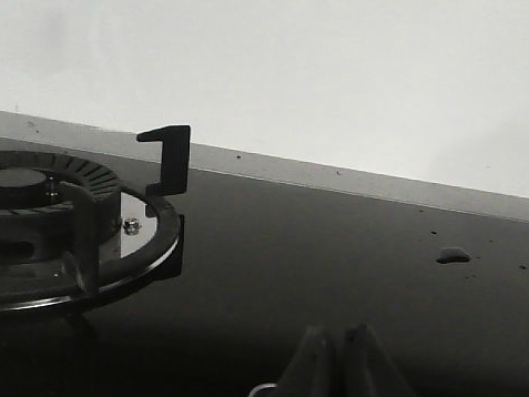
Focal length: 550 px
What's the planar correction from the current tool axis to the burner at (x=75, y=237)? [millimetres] Left 124 millimetres; down 32 millimetres.
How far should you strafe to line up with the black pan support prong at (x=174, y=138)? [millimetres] Left 110 millimetres.
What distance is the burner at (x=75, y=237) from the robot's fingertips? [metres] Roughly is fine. 0.19 metres.
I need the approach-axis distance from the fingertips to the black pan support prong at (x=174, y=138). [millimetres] 275 millimetres.
